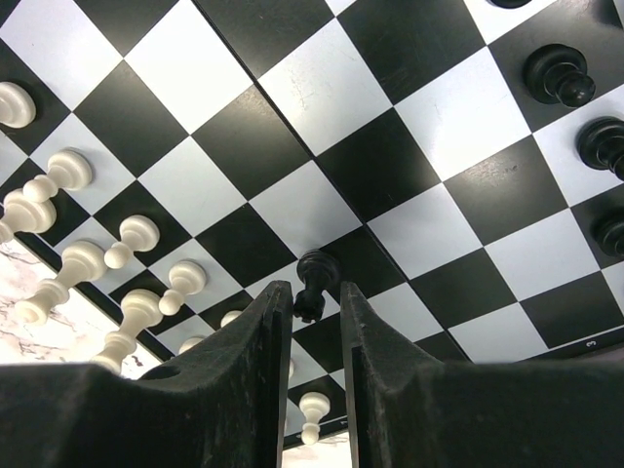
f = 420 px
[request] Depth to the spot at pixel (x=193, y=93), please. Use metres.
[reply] 0.144 metres
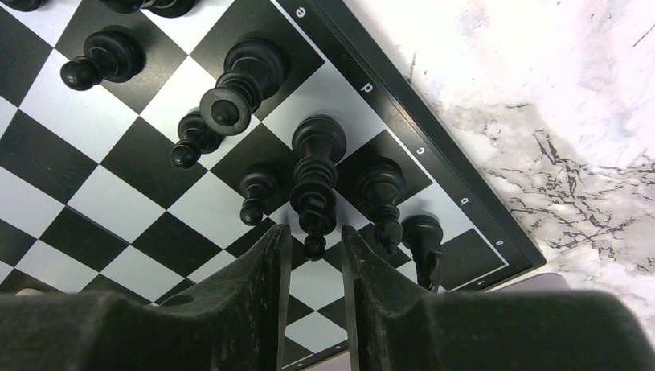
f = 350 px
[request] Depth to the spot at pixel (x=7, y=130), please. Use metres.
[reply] 0.132 metres
